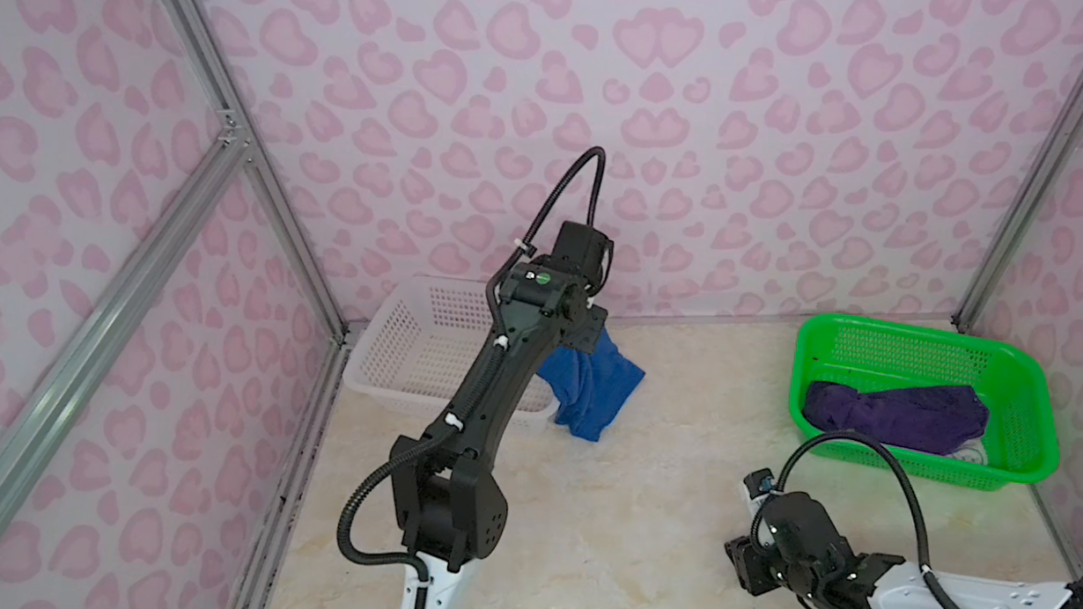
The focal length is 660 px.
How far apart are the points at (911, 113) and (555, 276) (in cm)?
62.7
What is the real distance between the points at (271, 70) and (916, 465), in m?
1.070
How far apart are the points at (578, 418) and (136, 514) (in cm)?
57.7
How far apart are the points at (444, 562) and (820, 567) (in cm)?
38.8
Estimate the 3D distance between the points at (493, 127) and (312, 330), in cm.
52.4
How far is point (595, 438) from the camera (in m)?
1.064
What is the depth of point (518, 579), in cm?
92.2
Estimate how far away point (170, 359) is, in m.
0.842
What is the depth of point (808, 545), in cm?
69.9
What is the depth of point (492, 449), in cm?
62.3
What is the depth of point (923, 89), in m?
0.939
